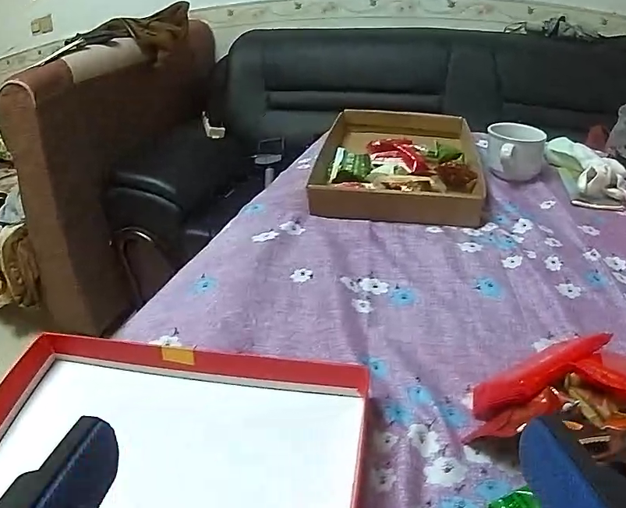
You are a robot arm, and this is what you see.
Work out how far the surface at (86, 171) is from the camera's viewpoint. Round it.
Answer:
About 129 cm
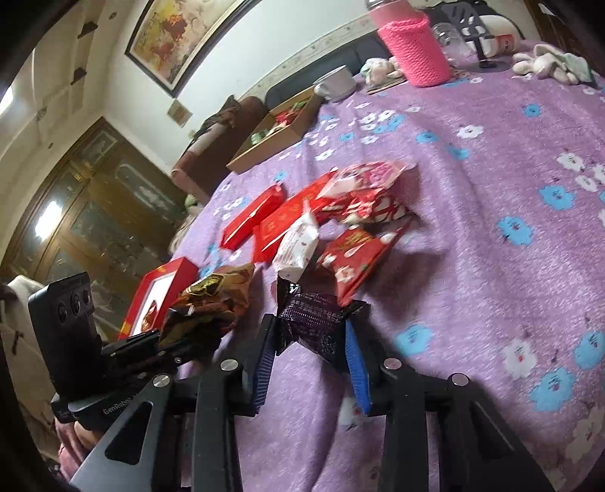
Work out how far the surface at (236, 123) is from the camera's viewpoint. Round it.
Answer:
About 137 cm
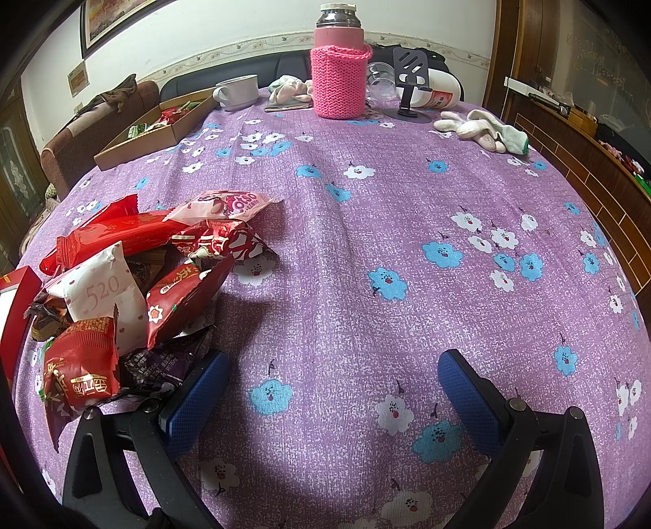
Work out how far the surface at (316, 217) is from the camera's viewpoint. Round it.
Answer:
About 16 cm
